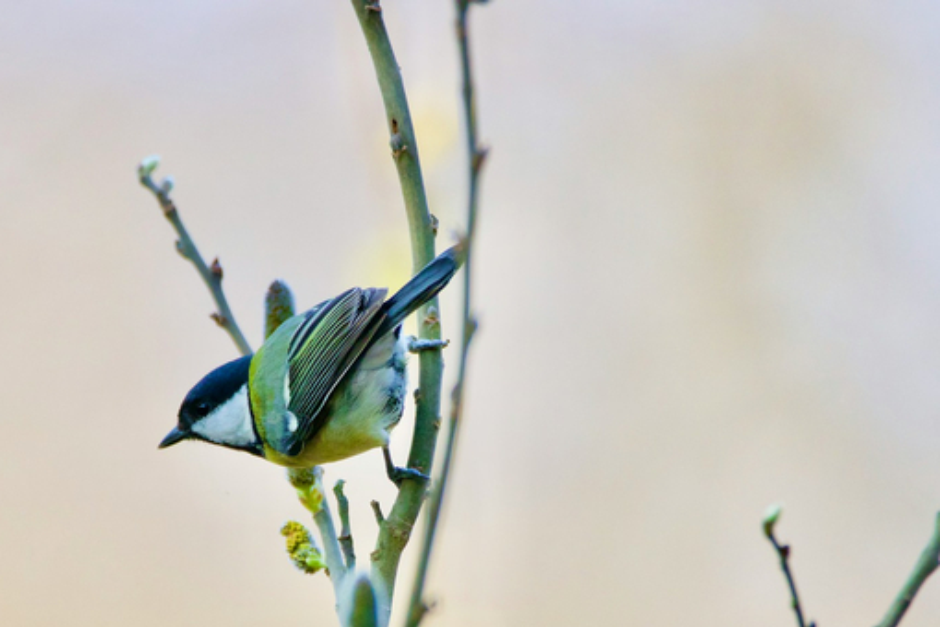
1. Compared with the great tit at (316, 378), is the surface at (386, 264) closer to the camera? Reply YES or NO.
YES
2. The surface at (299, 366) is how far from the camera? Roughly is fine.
It's roughly 64 cm from the lens.
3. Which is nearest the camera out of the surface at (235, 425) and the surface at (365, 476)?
The surface at (235, 425).
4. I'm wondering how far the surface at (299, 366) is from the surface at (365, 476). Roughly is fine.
They're about 15 cm apart.
